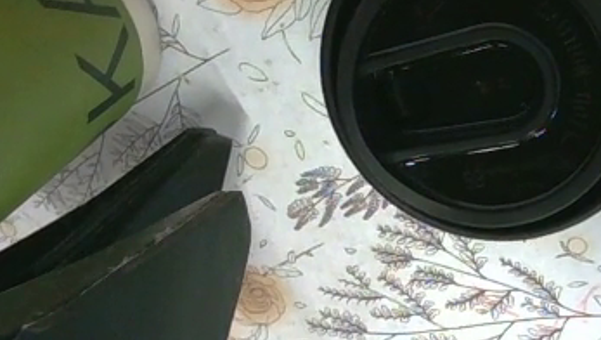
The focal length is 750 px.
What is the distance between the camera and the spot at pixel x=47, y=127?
about 22.6 centimetres
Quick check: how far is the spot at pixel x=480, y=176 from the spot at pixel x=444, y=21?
about 4.0 centimetres
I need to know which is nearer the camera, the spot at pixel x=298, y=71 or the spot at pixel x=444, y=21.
the spot at pixel x=444, y=21
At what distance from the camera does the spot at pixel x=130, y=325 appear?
about 10.8 centimetres
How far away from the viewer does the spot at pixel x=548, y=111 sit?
about 16.8 centimetres
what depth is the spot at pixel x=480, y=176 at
about 18.2 centimetres
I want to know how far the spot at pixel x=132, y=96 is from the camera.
about 26.9 centimetres
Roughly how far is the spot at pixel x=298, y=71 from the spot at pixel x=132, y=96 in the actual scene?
about 5.7 centimetres
